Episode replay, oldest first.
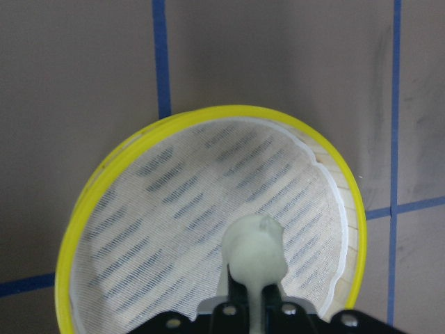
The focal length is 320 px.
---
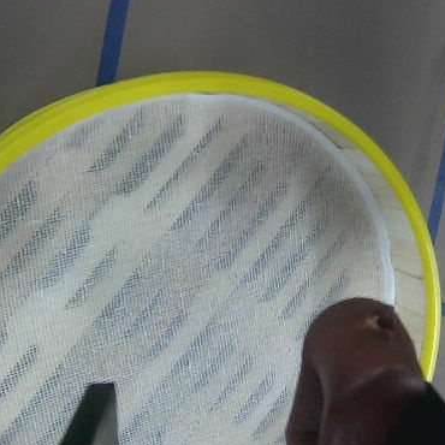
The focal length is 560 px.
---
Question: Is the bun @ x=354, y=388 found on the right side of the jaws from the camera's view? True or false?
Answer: true

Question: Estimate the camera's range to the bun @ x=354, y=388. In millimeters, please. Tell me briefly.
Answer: 131 mm from the camera.

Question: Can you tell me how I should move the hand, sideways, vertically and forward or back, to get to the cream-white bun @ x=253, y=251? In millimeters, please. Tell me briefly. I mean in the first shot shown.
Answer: About 1 mm to the right, 20 mm up and 10 mm back.

